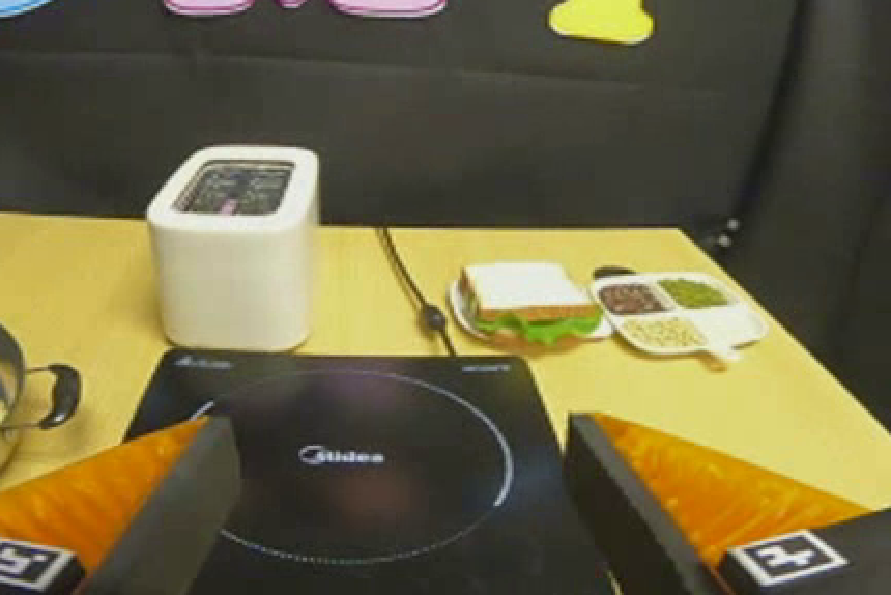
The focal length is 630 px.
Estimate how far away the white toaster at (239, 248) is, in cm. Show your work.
Real size ≈ 12.6 cm
Edges: (152, 248), (315, 248)
Size in pixels = 315 − 152 = 163 px
Depth = focal length × real size / size in pixels = 630 × 12.6 / 163 = 48.7 cm
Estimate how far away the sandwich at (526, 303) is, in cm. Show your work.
Real size ≈ 11.5 cm
Edges: (461, 303), (595, 303)
Size in pixels = 595 − 461 = 134 px
Depth = focal length × real size / size in pixels = 630 × 11.5 / 134 = 54.1 cm
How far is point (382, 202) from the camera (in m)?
0.884
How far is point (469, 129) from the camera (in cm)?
84.5
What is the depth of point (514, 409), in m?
0.392
